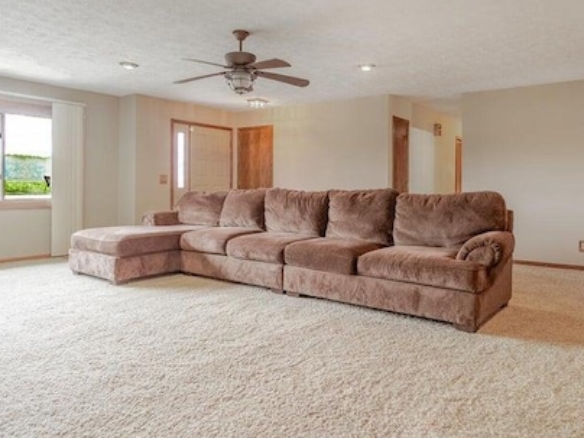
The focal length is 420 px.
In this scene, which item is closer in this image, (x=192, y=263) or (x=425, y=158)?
(x=192, y=263)

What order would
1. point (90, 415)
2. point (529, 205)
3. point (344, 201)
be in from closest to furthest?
point (90, 415) < point (344, 201) < point (529, 205)

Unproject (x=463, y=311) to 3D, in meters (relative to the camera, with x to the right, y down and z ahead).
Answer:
(1.19, 0.64, 2.82)

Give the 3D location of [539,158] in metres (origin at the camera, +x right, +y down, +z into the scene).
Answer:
(3.26, -0.79, 5.11)

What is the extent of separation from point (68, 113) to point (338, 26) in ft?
14.6

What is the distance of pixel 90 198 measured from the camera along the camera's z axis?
6.48m

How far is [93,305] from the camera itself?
12.1ft

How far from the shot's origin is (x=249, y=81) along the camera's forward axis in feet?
11.8

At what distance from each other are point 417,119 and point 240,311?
4.95 m

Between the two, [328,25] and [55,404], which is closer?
[55,404]

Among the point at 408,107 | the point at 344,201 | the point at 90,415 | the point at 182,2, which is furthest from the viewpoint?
the point at 408,107

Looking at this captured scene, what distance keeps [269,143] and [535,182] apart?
14.2 ft

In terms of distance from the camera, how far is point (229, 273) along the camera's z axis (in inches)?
171

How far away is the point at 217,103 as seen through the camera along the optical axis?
7.12 metres

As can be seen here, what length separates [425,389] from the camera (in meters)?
2.08

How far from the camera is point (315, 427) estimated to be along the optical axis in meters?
1.80

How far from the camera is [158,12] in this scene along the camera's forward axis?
10.7 feet

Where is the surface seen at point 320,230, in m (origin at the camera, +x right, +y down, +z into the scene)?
(0.31, 0.11, 4.36)

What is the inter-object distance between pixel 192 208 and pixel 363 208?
8.07 feet

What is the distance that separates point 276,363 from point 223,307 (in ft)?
4.01

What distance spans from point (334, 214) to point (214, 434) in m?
2.73

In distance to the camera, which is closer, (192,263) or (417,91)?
(192,263)

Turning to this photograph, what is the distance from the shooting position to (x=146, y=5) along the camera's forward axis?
10.3 ft
